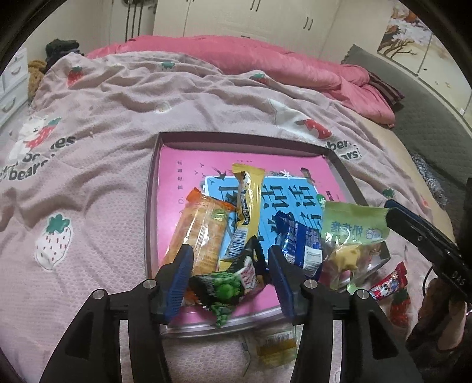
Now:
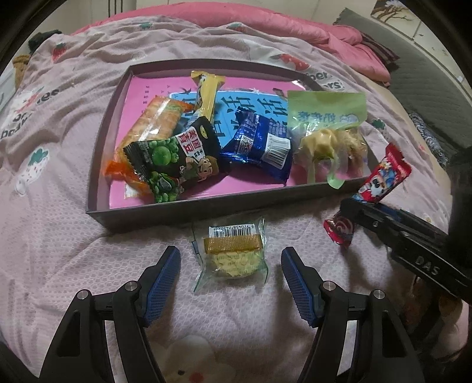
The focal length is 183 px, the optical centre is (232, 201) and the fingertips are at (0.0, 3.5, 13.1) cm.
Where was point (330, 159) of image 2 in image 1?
[351, 271]
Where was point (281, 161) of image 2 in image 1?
[313, 272]
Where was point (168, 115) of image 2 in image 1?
[215, 226]
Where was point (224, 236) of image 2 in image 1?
[271, 343]
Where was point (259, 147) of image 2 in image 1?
[299, 264]
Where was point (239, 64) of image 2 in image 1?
[270, 141]
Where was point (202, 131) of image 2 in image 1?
[254, 256]
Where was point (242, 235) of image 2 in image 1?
[284, 340]
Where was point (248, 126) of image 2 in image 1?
[290, 241]
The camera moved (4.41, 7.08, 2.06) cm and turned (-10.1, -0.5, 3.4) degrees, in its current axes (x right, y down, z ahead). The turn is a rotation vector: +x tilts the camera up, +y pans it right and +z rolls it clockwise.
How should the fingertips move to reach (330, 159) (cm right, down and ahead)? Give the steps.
Match in image 1: (351, 271)
Lens distortion: too large to triangulate
Depth ≈ 13.0 cm
Right of the camera ≈ 7.9 cm
Down from the camera ≈ -3.4 cm
From the fingertips = (right, down, depth) − fingertips = (7.9, -3.4, 13.0) − (0.0, 3.5, 13.1) = (7.9, -6.9, -0.1) cm
If I closed now, would that point be between the fingertips? no
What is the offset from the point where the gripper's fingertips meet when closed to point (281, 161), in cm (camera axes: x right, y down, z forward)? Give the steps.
Match in image 1: (313, 272)
Lens distortion: too large to triangulate
Depth ≈ 14.5 cm
Right of the camera ≈ 4.1 cm
Down from the camera ≈ -3.3 cm
From the fingertips = (right, down, depth) − fingertips = (4.1, -3.3, 14.5) − (0.0, 3.5, 13.1) = (4.1, -6.8, 1.4) cm
If I closed now, would that point be between the fingertips? no
